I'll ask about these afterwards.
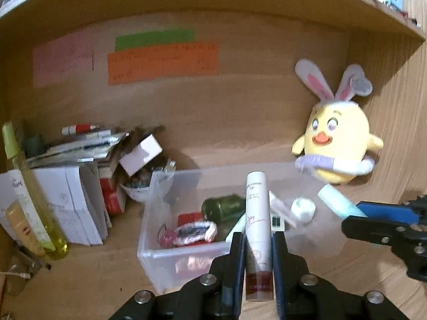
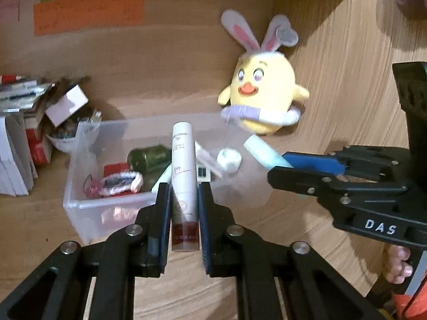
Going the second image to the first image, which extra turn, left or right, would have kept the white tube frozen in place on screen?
right

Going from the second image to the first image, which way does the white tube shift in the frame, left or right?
right

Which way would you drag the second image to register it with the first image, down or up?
down

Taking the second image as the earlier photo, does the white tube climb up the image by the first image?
no

